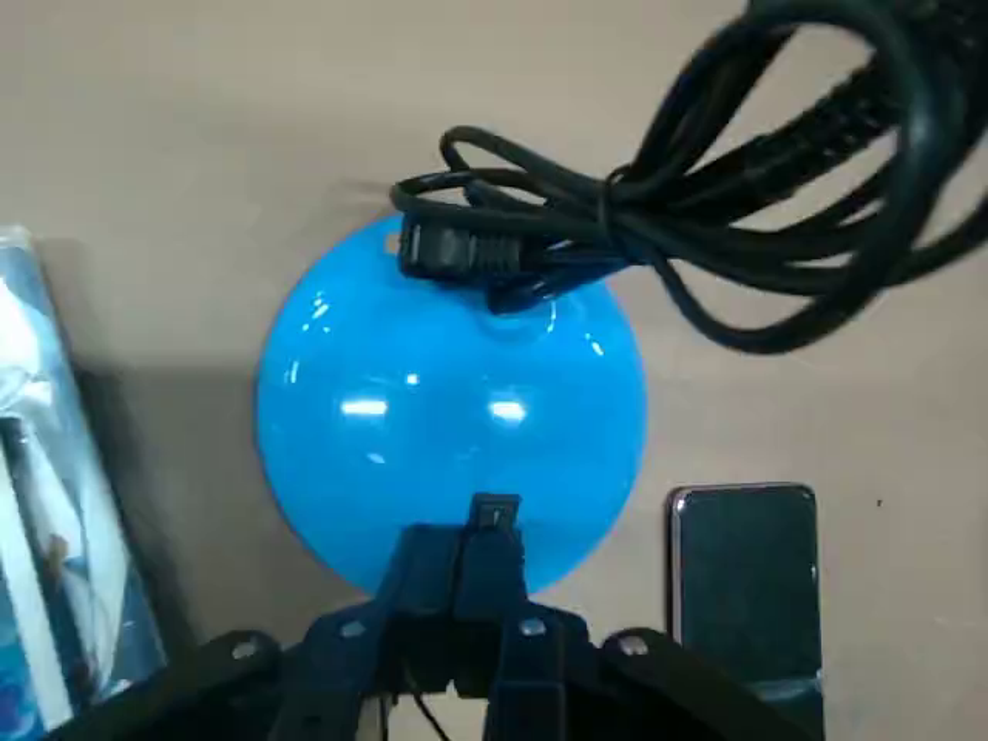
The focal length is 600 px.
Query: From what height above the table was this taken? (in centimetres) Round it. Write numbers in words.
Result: twenty centimetres
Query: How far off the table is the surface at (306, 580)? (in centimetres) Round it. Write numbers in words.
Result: zero centimetres
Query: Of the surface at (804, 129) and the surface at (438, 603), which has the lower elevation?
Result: the surface at (438, 603)
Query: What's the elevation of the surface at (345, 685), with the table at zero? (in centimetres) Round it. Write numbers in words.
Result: twelve centimetres
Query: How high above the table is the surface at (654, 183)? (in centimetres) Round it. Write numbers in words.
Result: twelve centimetres
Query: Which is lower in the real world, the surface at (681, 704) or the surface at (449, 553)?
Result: the surface at (449, 553)
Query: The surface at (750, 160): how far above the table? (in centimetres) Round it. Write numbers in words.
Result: thirteen centimetres
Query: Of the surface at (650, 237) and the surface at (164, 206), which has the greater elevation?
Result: the surface at (650, 237)
